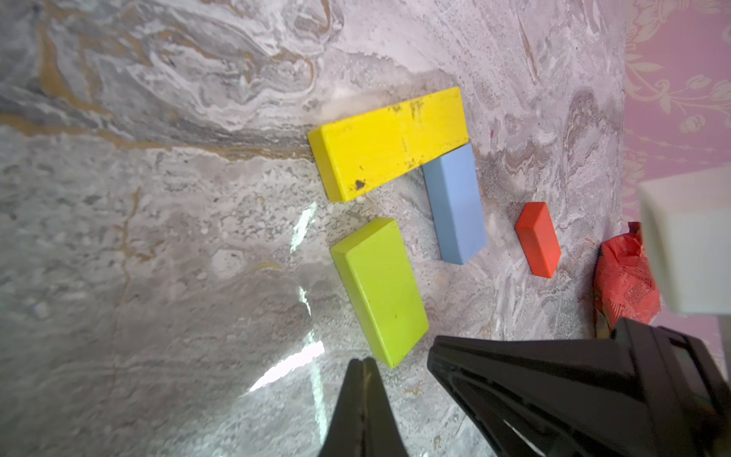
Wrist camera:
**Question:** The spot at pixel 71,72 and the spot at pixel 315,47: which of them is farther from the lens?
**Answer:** The spot at pixel 315,47 is further.

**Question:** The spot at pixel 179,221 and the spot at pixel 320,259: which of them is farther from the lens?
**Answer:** The spot at pixel 320,259 is further.

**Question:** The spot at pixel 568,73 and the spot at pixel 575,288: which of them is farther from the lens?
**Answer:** The spot at pixel 575,288 is further.

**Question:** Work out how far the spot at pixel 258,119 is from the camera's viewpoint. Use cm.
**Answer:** It's about 9.5 cm away.

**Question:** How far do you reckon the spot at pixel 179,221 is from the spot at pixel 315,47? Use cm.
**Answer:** About 8.2 cm apart.

